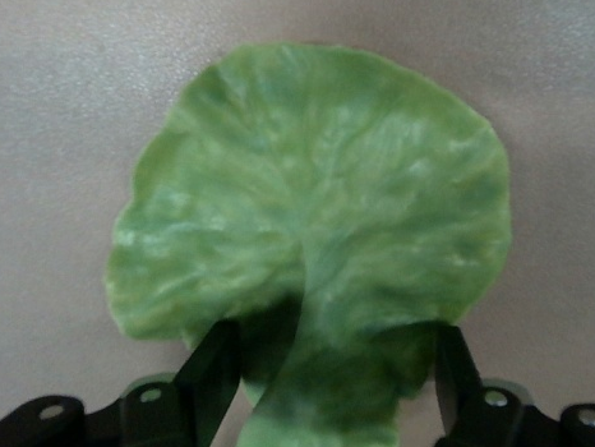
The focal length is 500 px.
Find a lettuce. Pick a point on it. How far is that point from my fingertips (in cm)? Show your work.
Where the fingertips would meet: at (336, 361), depth ≈ 16.4 cm
Lettuce: at (318, 206), depth ≈ 13.4 cm
Forward = object depth - fingertip depth = 13.4 - 16.4 = -3.0 cm
Right of the fingertips ≈ -0.3 cm
Down from the fingertips ≈ -5.4 cm
Total distance = √(forward² + right² + down²) = √((-3.0)² + (-0.3)² + (-5.4)²) = 6.2 cm
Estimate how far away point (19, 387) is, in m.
0.156
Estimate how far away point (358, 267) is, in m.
0.135
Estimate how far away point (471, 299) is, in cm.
14.1
